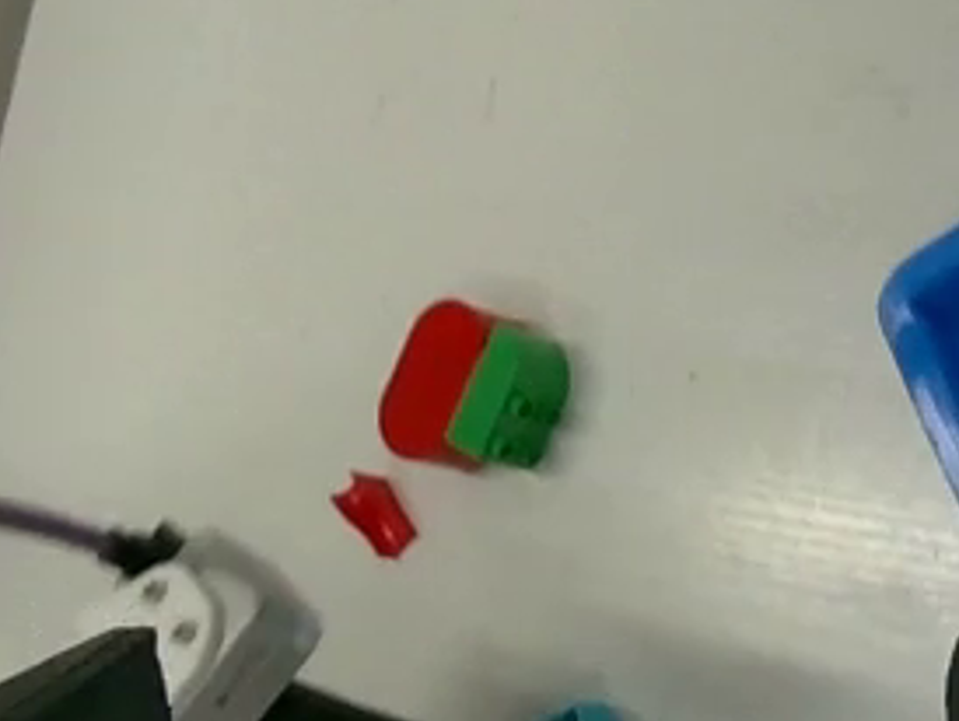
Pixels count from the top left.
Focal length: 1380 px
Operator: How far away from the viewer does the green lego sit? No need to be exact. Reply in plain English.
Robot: 0.49 m from the camera.
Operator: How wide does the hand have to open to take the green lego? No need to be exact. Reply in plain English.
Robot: 0.04 m or so.
